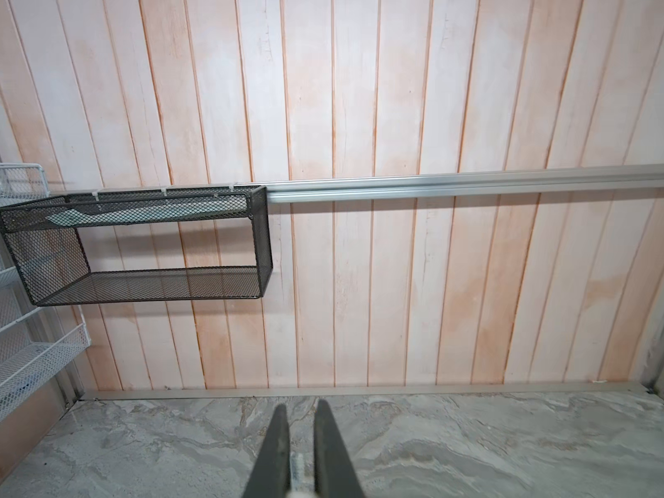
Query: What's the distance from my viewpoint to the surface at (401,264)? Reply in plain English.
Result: 20.3in.
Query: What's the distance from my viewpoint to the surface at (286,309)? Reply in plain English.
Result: 20.7in.
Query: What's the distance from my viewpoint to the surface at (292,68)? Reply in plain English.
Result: 16.4in.
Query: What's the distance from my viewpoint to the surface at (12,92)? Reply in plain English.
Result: 15.2in.
